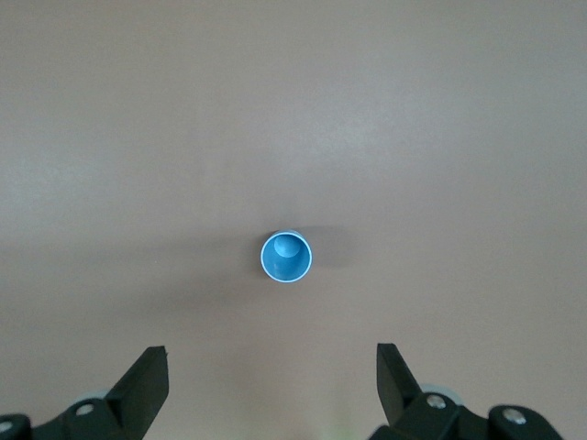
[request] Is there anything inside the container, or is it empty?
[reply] It looks empty.
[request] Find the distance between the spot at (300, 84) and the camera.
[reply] Its depth is about 60.7 centimeters.
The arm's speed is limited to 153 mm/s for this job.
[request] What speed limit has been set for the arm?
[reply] The arm's speed limit is 153 mm/s.
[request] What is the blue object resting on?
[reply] A plain greyish surface.
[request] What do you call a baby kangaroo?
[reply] A joey.
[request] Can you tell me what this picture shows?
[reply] A small blue cup sits on a plain, greyish surface, with two black gripper fingers reaching in from the bottom edge.
